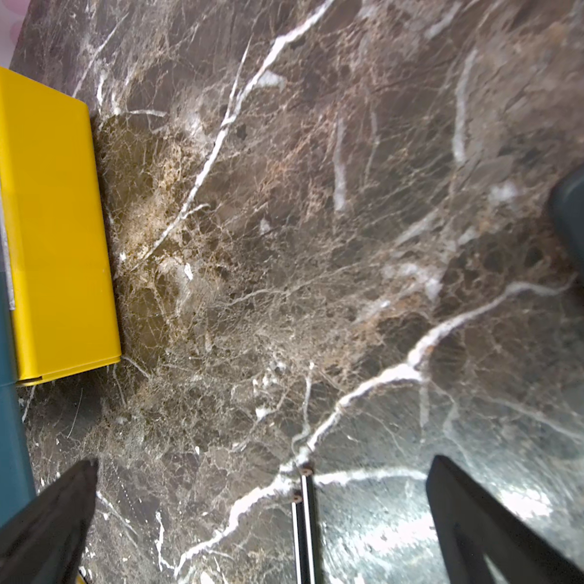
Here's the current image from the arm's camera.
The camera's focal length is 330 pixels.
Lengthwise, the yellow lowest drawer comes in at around 20 centimeters.
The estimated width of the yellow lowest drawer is 7 centimeters.
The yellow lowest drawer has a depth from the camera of 23 centimeters.
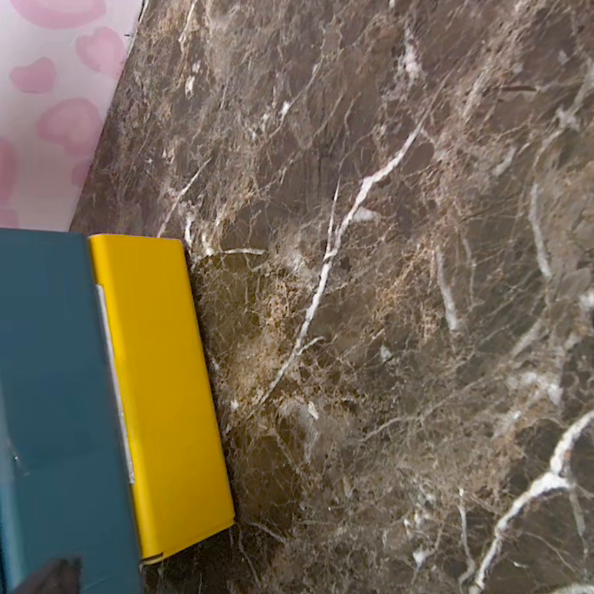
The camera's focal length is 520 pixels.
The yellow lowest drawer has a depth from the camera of 34 centimeters.
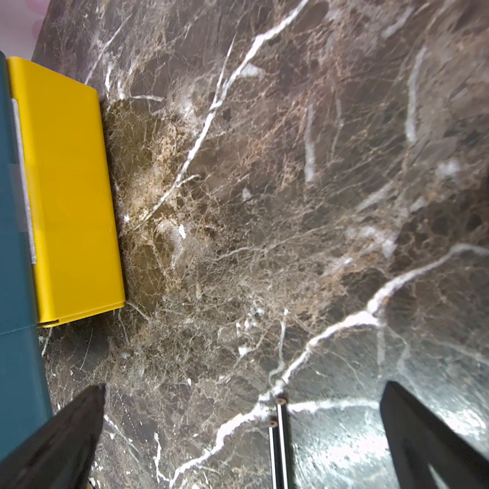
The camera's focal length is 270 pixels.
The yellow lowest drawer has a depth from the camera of 23 centimeters.
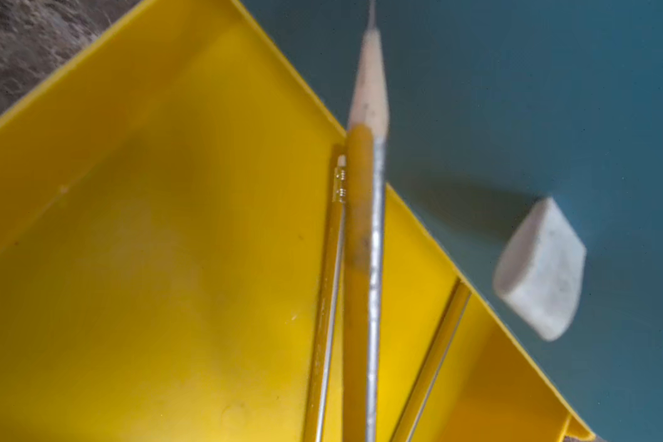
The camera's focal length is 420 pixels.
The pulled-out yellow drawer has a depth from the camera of 13 centimeters.
